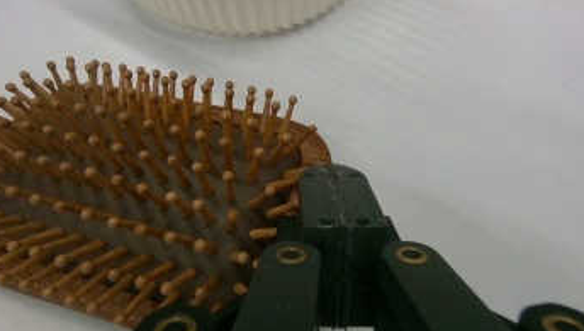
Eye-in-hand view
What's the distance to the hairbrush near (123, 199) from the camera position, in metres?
0.100 m
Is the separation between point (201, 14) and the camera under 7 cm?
no
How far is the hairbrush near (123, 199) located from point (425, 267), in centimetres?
7.9 cm
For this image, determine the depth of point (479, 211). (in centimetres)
13.2 cm
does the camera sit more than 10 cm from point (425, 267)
no
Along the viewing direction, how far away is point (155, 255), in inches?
3.7 in
